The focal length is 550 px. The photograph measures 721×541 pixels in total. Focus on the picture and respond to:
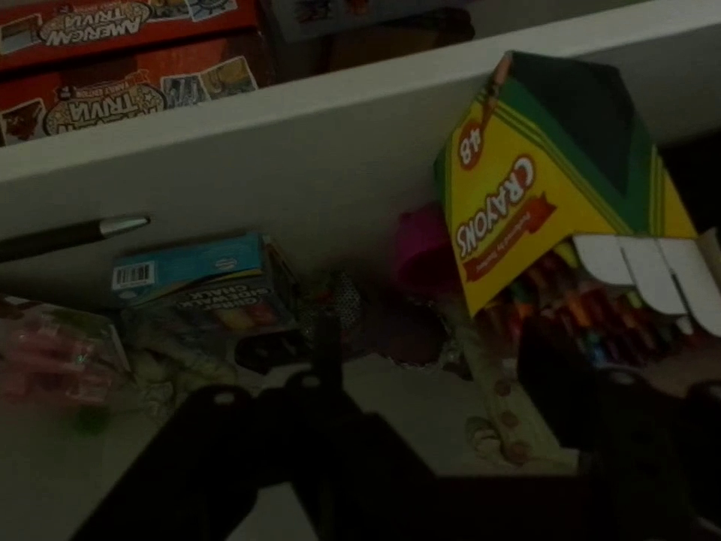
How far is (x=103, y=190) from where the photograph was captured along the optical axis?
256 millimetres

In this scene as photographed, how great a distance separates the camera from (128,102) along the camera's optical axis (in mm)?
429

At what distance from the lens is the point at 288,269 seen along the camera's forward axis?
34.4 cm

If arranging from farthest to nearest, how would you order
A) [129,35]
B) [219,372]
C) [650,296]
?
1. [129,35]
2. [219,372]
3. [650,296]

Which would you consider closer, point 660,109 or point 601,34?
point 601,34

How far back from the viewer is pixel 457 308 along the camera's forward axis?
1.239ft

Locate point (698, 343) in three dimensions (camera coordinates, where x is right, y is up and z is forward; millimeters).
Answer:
(119, -26, 200)

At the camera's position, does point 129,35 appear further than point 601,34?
Yes

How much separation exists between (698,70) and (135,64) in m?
0.384

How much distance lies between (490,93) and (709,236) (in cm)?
9.7

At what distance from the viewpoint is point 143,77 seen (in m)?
0.431

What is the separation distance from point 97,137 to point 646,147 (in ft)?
0.759

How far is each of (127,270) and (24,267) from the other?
6.1 cm

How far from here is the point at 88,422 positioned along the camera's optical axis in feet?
1.784

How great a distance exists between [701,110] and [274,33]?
322mm

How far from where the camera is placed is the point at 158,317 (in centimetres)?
32.5

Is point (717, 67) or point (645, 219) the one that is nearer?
point (645, 219)

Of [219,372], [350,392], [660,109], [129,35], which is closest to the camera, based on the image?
[660,109]

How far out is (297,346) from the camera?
450 mm

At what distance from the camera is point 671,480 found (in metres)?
0.088

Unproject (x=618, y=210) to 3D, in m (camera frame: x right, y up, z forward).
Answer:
(0.091, 0.021, 0.199)

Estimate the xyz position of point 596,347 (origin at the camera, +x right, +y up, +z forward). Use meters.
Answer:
(0.093, -0.031, 0.223)

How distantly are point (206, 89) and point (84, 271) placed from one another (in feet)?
0.616
